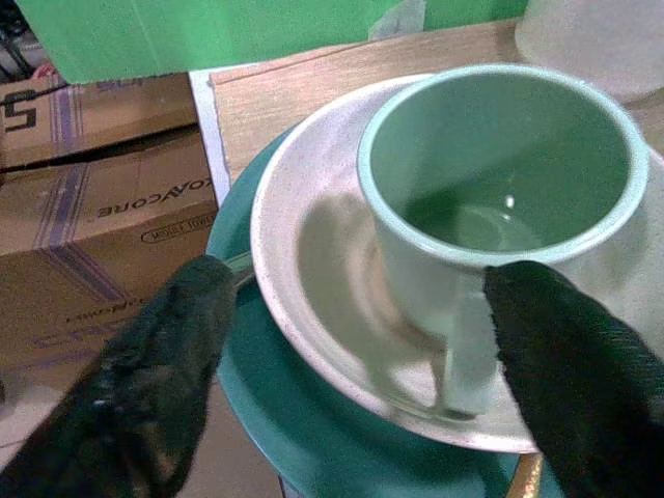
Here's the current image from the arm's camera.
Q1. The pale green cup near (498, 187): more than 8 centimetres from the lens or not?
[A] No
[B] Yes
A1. B

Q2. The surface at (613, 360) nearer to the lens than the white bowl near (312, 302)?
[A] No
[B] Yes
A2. B

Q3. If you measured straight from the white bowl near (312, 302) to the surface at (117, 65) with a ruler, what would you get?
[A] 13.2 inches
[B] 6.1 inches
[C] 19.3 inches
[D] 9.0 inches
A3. D

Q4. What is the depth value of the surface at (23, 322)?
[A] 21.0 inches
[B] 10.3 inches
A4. A

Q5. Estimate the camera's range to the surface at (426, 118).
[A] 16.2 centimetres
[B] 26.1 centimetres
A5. A

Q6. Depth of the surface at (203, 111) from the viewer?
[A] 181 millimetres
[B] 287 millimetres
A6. B

